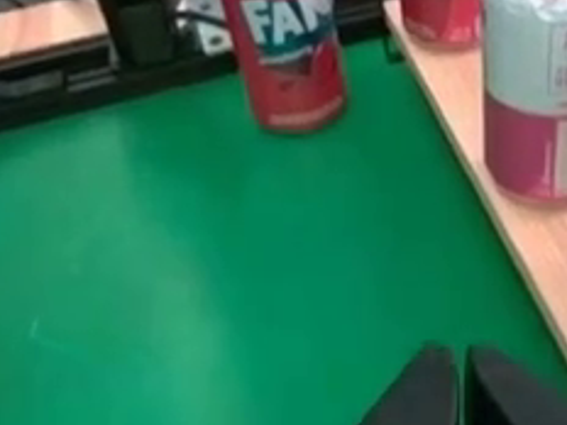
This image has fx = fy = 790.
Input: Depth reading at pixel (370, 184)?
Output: 469 mm
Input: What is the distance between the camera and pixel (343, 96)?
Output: 517 mm
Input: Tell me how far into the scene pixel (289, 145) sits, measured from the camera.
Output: 512 mm
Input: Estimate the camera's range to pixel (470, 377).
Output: 92 mm
